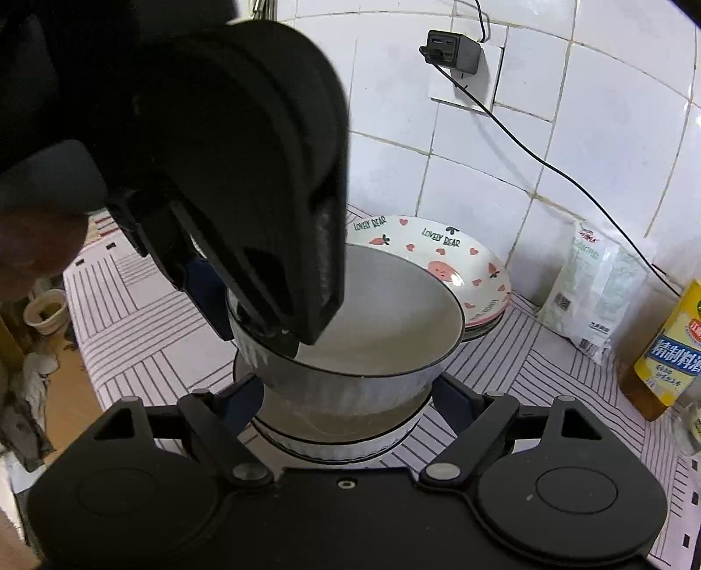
Prompt: Tell me which of the point at <390, 491> and the point at <619, 369> sits nearer to the lens.
Response: the point at <390, 491>

Prompt: Tell me which of the point at <520, 60> and the point at <429, 190> sits nearer to the lens.
Response: the point at <520, 60>

Prompt: Tell me which of the point at <341, 78> and the point at <336, 330> sits nearer to the lens.
Response: the point at <336, 330>

